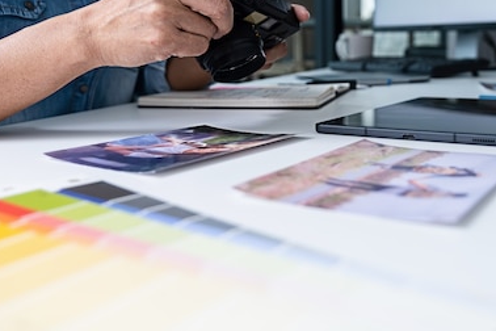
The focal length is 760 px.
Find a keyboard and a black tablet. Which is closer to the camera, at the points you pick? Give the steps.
Keyboard: at (413, 66), depth: about 105.7 cm
Black tablet: at (455, 121), depth: about 57.7 cm
Depths: 57.7 < 105.7
Closer: black tablet
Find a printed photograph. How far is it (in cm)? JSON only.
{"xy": [389, 181], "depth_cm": 43.2}
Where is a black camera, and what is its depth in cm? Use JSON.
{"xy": [247, 32], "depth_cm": 63.2}
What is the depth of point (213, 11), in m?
0.577
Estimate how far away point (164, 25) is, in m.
0.565
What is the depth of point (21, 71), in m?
0.583
